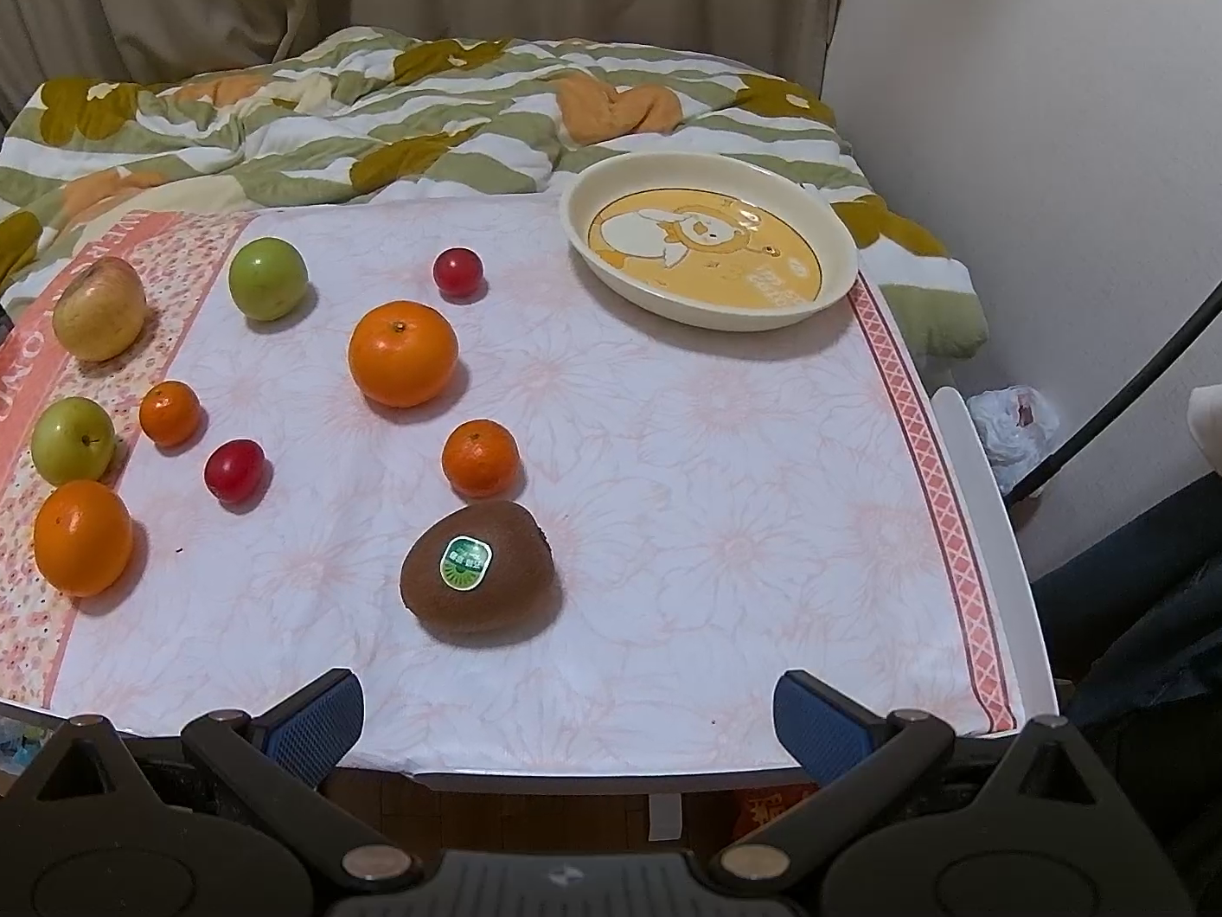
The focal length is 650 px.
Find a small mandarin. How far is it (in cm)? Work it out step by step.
Position in the image: (479, 458)
Opposite edges: (441, 459), (521, 459)
Size in pixels = 521 - 441 = 80 px
Physical size ≈ 3.7 cm
Distance = focal length * physical size / size in pixels = 650 * 3.7 / 80 = 30.1 cm
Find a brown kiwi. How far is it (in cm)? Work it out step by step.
Position in the image: (479, 567)
Opposite edges: (402, 599), (547, 544)
Size in pixels = sqrt((547 - 402)^2 + (599 - 544)^2) = 155 px
Physical size ≈ 6.3 cm
Distance = focal length * physical size / size in pixels = 650 * 6.3 / 155 = 26.4 cm
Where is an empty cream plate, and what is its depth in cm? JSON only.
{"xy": [711, 242], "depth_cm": 41.6}
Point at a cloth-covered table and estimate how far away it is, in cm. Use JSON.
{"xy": [728, 528], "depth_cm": 30.5}
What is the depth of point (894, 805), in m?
0.066
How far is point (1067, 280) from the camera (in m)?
0.605
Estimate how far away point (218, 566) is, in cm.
28.6
